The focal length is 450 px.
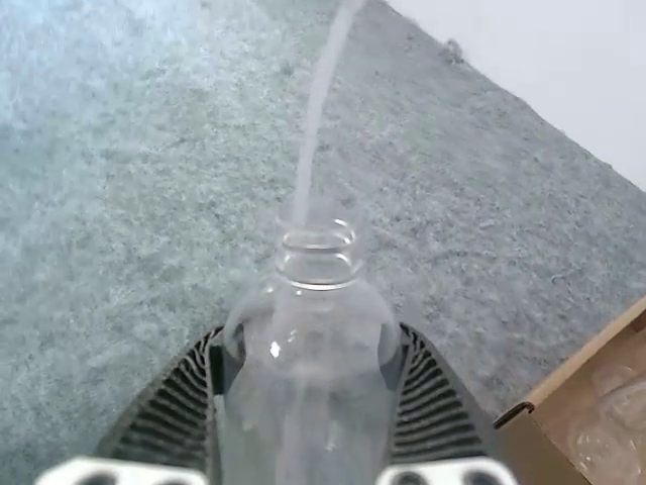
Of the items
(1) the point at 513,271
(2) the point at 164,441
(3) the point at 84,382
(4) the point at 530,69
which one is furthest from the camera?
(4) the point at 530,69

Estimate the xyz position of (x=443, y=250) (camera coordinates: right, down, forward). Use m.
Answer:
(0.072, 0.004, 0.293)

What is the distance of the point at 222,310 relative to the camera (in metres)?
0.242

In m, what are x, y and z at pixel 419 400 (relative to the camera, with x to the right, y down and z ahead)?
(0.018, 0.033, 0.096)

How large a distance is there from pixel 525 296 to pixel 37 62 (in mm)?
381

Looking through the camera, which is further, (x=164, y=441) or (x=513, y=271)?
(x=513, y=271)

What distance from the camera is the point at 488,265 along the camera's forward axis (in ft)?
0.958

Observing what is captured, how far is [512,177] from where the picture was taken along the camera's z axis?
35.1 cm

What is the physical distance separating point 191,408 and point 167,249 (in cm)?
18.2

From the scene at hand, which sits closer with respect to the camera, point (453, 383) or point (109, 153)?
point (453, 383)

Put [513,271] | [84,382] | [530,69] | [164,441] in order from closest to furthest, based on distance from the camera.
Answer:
[164,441]
[84,382]
[513,271]
[530,69]

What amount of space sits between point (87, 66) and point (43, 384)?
0.803 ft

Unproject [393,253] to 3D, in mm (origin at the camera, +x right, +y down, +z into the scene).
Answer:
(38, 6, 283)

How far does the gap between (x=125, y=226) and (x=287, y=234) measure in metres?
0.093

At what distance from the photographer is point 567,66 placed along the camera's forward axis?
1.316 ft

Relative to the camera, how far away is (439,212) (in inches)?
12.29

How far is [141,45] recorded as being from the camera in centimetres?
36.8

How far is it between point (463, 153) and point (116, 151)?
0.251 meters

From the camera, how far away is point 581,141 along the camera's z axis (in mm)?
411

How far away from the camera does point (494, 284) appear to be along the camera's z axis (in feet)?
0.929

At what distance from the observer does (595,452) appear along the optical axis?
23.0 cm

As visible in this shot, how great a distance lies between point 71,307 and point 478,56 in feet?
1.363

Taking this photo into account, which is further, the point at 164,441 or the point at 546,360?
the point at 546,360
